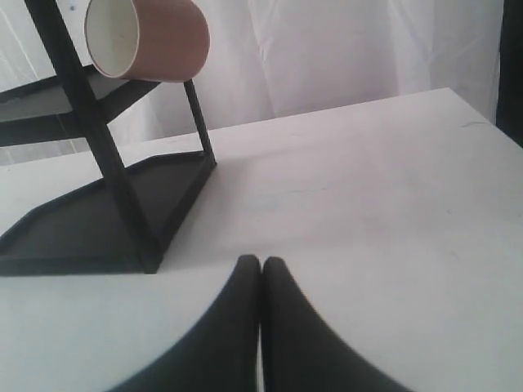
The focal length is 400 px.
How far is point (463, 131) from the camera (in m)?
0.552
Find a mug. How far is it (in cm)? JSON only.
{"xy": [151, 37], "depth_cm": 35.2}
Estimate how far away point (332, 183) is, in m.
0.510
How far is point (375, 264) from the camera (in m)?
0.371
